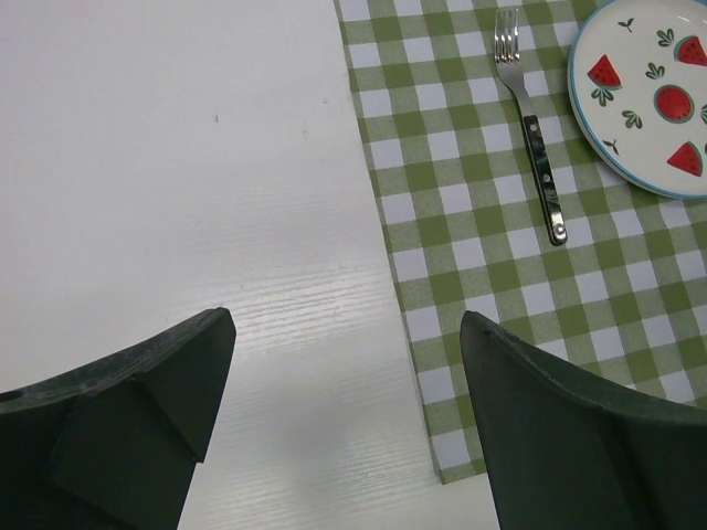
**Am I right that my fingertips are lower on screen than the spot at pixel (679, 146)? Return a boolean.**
true

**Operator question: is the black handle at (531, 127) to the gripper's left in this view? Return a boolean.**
false

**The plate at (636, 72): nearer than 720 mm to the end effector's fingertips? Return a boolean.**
true

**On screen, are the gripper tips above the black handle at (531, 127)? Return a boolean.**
false

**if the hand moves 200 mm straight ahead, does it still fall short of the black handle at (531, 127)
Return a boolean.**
true

